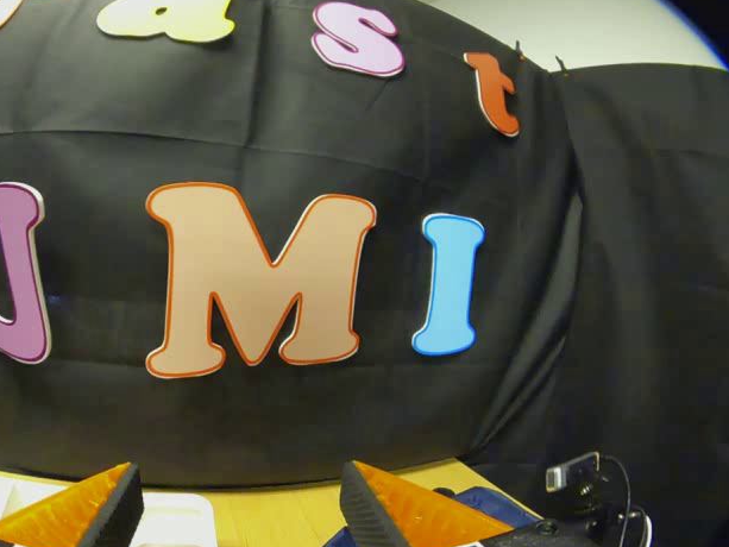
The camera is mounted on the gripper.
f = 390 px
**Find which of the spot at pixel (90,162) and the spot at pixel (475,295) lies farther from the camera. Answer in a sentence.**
Of the spot at pixel (90,162) and the spot at pixel (475,295), the camera is farther from the spot at pixel (475,295).

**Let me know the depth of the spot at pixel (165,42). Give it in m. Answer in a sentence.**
The range from the camera to the spot at pixel (165,42) is 0.459 m.

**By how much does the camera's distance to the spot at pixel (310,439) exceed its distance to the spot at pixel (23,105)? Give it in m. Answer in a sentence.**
Relative to the camera, the spot at pixel (310,439) is deeper than the spot at pixel (23,105) by 0.257 m.

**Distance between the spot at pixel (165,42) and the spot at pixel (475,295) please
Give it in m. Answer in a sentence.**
The actual distance between the spot at pixel (165,42) and the spot at pixel (475,295) is close to 0.788 m.

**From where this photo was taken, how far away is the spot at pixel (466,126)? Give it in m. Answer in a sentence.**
Along the camera's viewing axis, the spot at pixel (466,126) is 0.761 m out.

